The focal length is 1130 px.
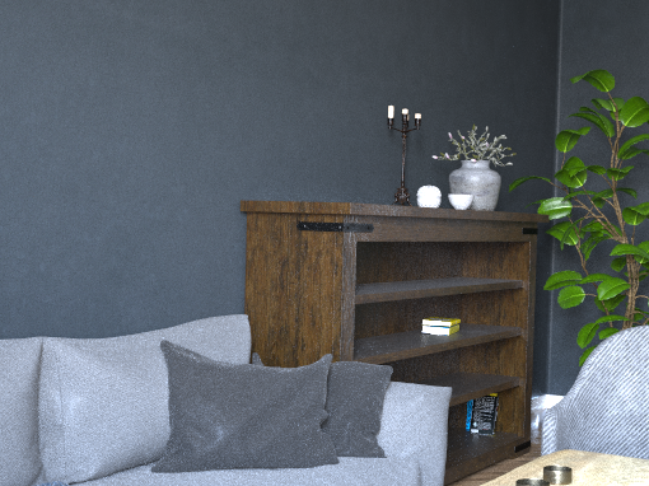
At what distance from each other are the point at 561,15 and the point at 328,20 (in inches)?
106

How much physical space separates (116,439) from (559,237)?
3437 millimetres

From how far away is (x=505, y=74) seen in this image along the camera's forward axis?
6.11m

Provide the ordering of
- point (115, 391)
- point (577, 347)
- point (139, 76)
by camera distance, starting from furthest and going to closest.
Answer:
point (577, 347) → point (139, 76) → point (115, 391)

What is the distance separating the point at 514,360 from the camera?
547cm

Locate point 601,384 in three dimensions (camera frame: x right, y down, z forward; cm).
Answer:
(85, 43, 338)

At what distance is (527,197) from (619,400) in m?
3.15

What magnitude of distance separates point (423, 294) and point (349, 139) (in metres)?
0.74

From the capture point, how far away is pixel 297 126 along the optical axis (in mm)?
4374

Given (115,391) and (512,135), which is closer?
(115,391)

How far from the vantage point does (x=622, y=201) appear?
21.6ft

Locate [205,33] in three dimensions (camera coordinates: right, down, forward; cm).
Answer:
(-40, -71, 388)

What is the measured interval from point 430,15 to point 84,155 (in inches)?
93.9

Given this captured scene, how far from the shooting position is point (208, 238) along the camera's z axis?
155 inches

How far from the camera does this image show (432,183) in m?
5.39

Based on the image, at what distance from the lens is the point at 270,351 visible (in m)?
4.03

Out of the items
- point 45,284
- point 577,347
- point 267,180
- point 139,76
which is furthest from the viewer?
point 577,347

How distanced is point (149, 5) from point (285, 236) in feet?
2.97

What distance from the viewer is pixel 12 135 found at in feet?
10.4

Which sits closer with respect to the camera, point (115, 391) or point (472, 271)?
point (115, 391)

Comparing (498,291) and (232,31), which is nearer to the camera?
(232,31)

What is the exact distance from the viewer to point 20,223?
3220 millimetres

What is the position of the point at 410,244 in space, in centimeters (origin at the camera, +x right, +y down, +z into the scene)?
(39, 1, 512)
